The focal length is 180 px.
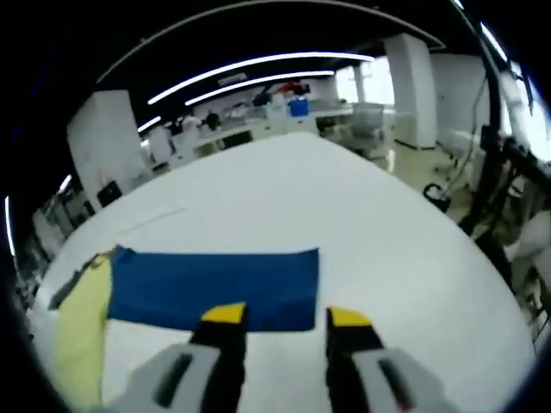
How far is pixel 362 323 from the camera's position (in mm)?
79

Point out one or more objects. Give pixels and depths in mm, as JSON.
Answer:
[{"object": "blue sleeve", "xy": [215, 288], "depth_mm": 177}]

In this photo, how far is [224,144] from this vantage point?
2.923m

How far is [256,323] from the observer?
14.0 cm

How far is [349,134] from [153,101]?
5128 mm

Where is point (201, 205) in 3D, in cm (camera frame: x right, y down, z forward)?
(-18.5, -3.8, 37.0)

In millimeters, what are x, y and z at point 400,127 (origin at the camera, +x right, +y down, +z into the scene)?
(2133, -1732, 2459)

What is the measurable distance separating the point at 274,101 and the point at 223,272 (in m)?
2.407

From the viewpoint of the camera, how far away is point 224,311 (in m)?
0.094

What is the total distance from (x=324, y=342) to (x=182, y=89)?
629.5 centimetres

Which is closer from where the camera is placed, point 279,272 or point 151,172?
point 279,272

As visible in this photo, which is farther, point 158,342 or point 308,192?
point 308,192

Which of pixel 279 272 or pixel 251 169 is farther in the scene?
pixel 251 169

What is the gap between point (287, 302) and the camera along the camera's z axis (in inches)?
5.90

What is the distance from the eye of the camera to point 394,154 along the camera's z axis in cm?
269.3

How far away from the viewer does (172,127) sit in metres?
3.666

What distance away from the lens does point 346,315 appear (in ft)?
0.298

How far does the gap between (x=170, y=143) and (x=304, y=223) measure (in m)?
2.553
